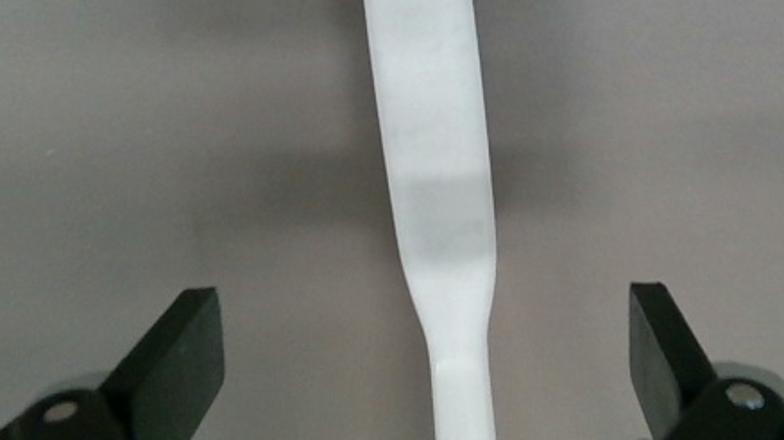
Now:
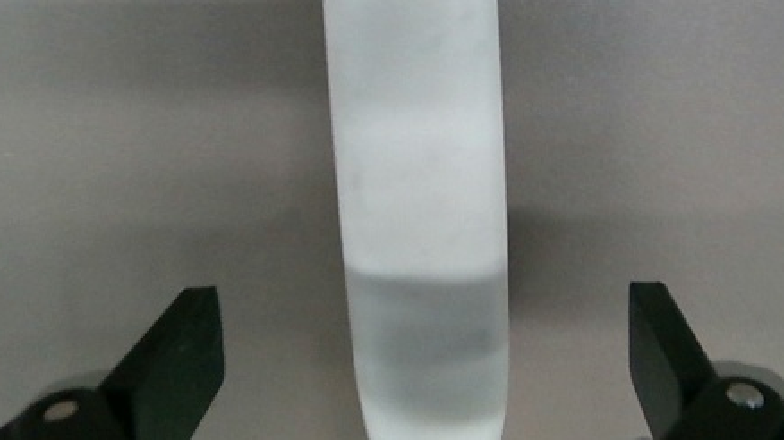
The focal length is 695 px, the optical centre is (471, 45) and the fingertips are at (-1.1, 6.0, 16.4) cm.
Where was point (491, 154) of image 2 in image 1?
[477, 113]
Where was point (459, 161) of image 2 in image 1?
[455, 116]
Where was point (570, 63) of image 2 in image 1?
[530, 44]
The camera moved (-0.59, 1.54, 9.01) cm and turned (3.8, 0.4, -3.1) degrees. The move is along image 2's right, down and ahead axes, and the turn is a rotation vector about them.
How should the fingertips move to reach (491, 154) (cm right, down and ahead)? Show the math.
Match in image 1: (477, 113)
Lens distortion: small
Without the rotation = (477, 113) rotated by (-3.8, -0.4, 3.1) degrees = (467, 160)
Disparity in x = 467 - 491 = -24 px
Pixels from centre = 467 - 471 = -4 px
Depth = (focal length * move right - pixels from centre * move ahead) / disparity = (695 * (-0.59) - (-4) * 9.01) / (-24) = (-410.05 - (-36.04)) / (-24) = -374.01 / (-24) = 15.6 cm
Right of the camera = (x - centre x) * depth / focal length = (491 - 471) * 15.6 / 695 = 0.4 cm
Down from the camera = (y - centre y) * depth / focal length = (154 - 45) * 15.6 / 695 = 2.4 cm
Offset = (right, down, depth) - fingertips = (0.4, 2.4, 15.6) - (-1.1, 6.0, 16.4) = (1.5, -3.6, -0.8) cm
Would closing now pinch that exact spot? no
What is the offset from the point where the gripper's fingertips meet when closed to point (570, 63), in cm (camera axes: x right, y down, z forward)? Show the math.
Match in image 1: (530, 44)
Lens distortion: small
Without the rotation = (530, 44) rotated by (-3.8, -0.4, 3.1) degrees = (524, 93)
Disparity in x = 524 - 570 = -46 px
Pixels from centre = 524 - 471 = 53 px
Depth = (focal length * move right - pixels from centre * move ahead) / disparity = (695 * (-0.59) - 53 * 9.01) / (-46) = (-410.05 - 477.53) / (-46) = -887.58 / (-46) = 19.3 cm
Right of the camera = (x - centre x) * depth / focal length = (570 - 471) * 19.3 / 695 = 2.7 cm
Down from the camera = (y - centre y) * depth / focal length = (63 - 45) * 19.3 / 695 = 0.5 cm
Offset = (right, down, depth) - fingertips = (2.7, 0.5, 19.3) - (-1.1, 6.0, 16.4) = (3.8, -5.5, 2.9) cm
Would closing now pinch that exact spot? no
